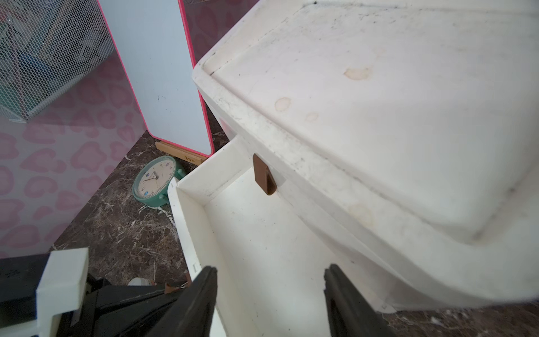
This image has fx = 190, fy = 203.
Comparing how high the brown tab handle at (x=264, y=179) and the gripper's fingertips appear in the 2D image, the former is higher.
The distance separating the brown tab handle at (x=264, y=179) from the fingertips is 8.1 centimeters.
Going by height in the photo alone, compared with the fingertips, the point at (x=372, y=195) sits higher.
